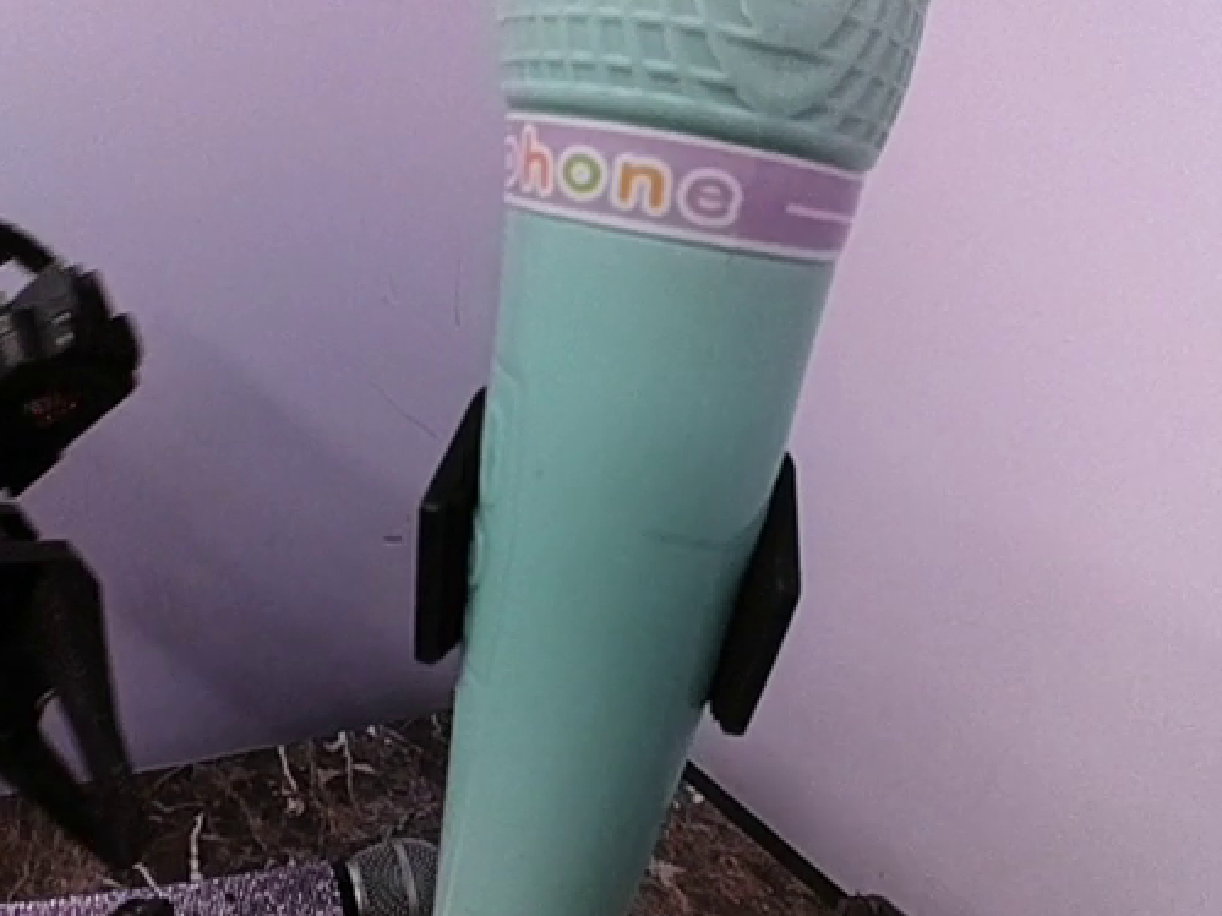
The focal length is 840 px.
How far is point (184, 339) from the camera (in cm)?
45.1
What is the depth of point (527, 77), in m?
0.07
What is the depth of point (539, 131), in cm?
7.1
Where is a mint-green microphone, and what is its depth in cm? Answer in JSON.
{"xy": [706, 86], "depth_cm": 6.2}
